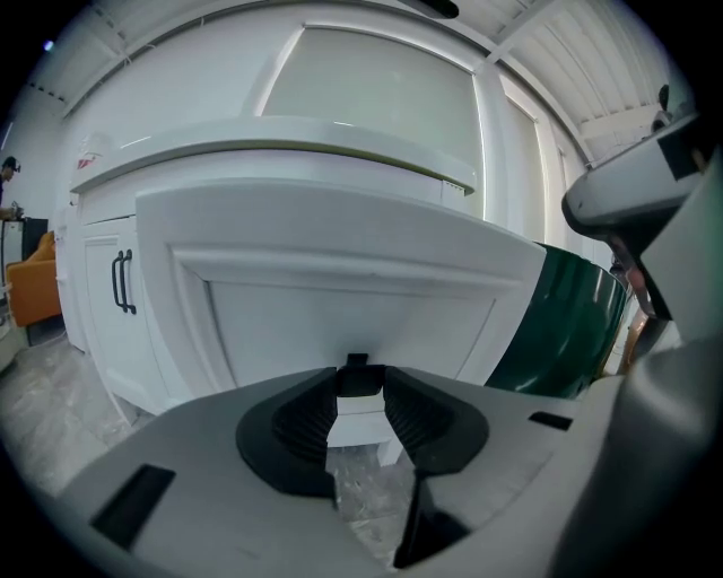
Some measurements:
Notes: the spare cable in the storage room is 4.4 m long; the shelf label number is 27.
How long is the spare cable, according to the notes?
4.4 m
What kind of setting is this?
An indoor room with white cabinets
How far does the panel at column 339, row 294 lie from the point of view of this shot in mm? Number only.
91
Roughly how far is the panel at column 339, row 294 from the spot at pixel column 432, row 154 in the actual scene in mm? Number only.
296
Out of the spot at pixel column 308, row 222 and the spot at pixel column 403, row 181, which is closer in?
spot at pixel column 308, row 222
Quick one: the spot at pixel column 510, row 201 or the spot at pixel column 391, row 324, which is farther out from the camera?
spot at pixel column 510, row 201
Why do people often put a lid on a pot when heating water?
A lid traps heat and steam, so the water boils sooner and uses less energy.
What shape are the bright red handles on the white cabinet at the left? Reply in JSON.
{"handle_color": "black", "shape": "slim vertical bars", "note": "The handles are black, not red."}
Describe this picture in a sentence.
A fisheye view past a grey and black gripper shows a large white framed panel in front of it, with white cabinetry, covered windows and a dark green object nearby.
